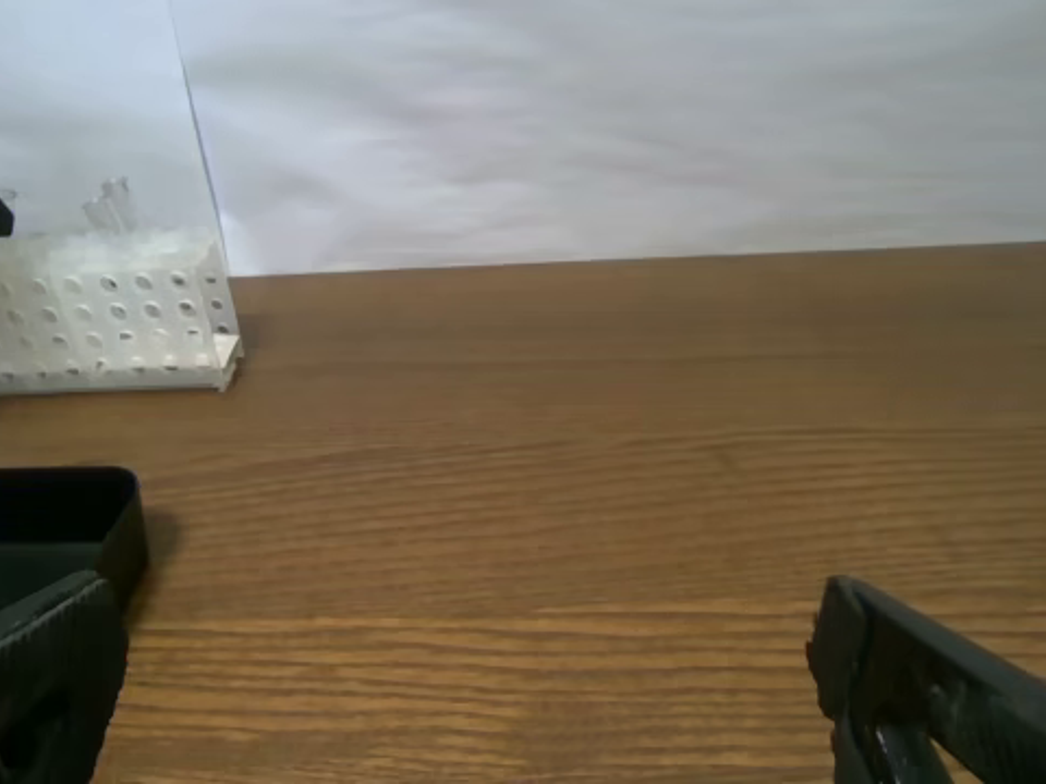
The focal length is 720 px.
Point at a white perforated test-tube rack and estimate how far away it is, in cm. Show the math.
Location: (83, 312)
Opposite edges: (73, 235), (78, 390)
Apparent span = √((78 − 73)² + (390 − 235)²) = 155 px
Physical span ≈ 10.1 cm
Distance = focal length × physical span ÷ apparent span = 720 × 10.1 ÷ 155 = 46.9 cm
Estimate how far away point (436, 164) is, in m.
0.580
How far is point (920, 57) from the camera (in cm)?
53.3
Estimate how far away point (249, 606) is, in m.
0.318
